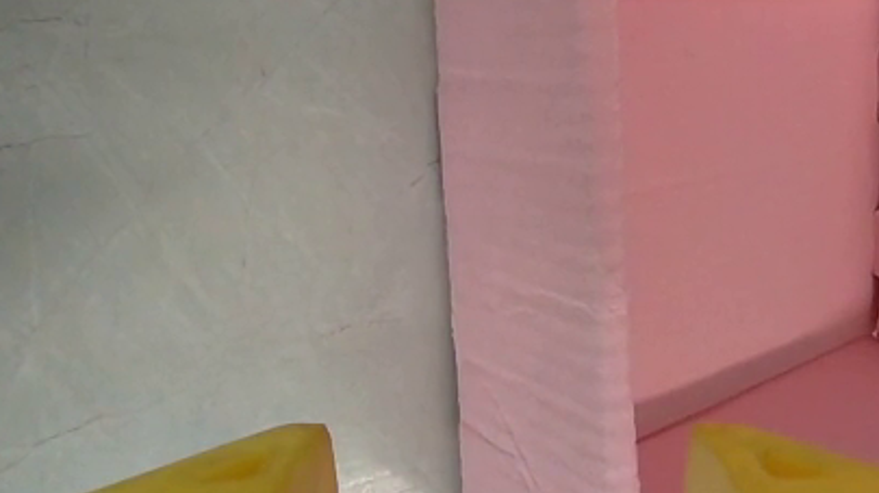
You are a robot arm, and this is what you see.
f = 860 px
[request] I need to line up with the paper box at (743, 122). How far sideways in centimetres? Round it. Spell it out.
[reply] six centimetres right
[request] How far is the paper box at (743, 122) in front of your fingers, counting only the gripper's forward direction in centimetres? Round it. Spell it out.
[reply] twelve centimetres
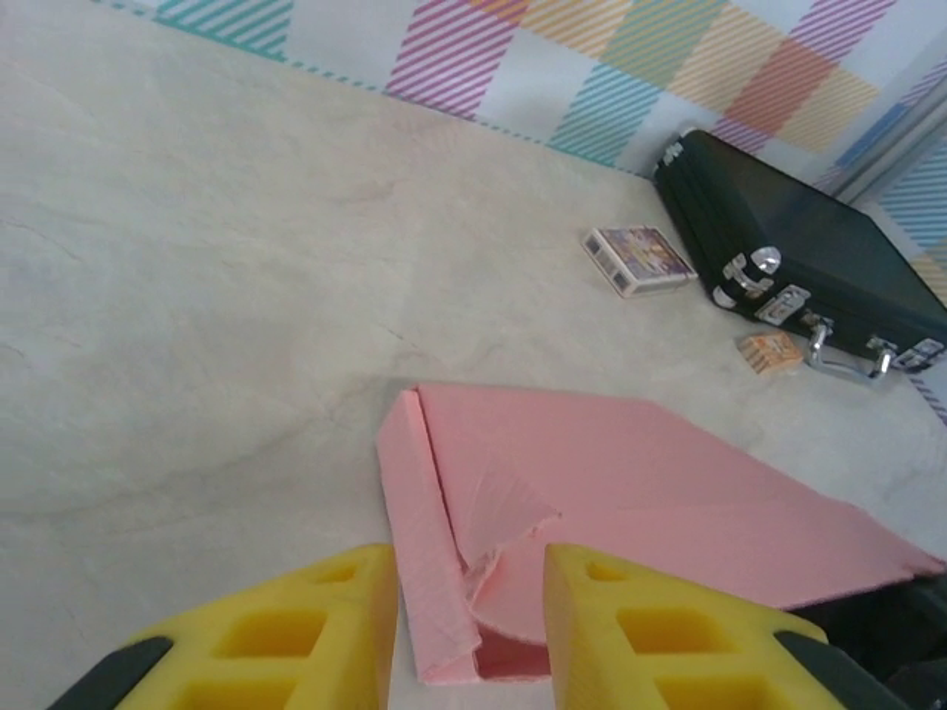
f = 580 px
[request] I need to line up with the pink card at (494, 474). How far sideways in centimetres? Round it. Spell it out.
[reply] one centimetre right
[request] How far is the small printed card pack at (637, 258) in front of your fingers, counting only the gripper's forward direction in centimetres? Round it. Spell it out.
[reply] thirty-seven centimetres
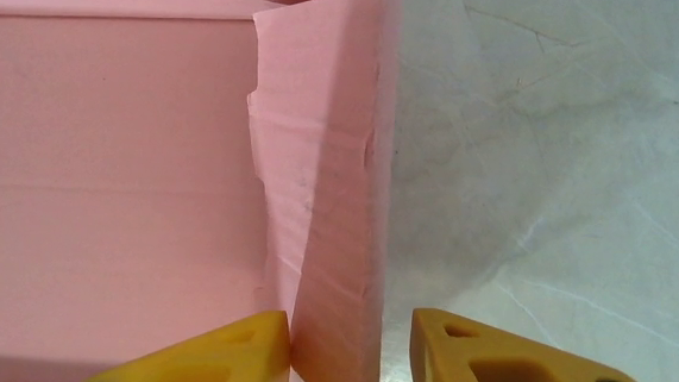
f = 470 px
[request] I need to line up with the box at (182, 38). How far sideways in centimetres? Round it. Spell it out.
[reply] four centimetres left
[request] How far is the box at (182, 38) in front of your fingers, counting only the gripper's forward direction in centimetres? Round it. Spell it out.
[reply] four centimetres
